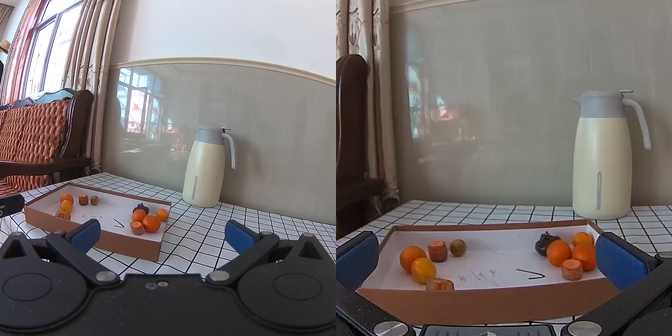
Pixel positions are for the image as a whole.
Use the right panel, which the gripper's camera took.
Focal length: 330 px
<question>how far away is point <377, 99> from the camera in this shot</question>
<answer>I'd estimate 84.4 cm.</answer>
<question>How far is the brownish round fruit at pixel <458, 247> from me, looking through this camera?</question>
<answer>Maybe 50.3 cm.</answer>
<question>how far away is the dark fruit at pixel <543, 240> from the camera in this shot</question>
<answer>I'd estimate 51.0 cm.</answer>
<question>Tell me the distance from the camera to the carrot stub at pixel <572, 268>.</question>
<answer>42.0 cm.</answer>
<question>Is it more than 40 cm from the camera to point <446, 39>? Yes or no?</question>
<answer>yes</answer>
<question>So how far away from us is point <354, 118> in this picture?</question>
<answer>Roughly 78.9 cm.</answer>
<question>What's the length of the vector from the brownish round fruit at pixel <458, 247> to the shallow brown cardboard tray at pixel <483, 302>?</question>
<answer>It's about 19.0 cm.</answer>
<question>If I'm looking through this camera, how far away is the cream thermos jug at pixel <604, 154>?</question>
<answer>Somewhere near 65.9 cm.</answer>
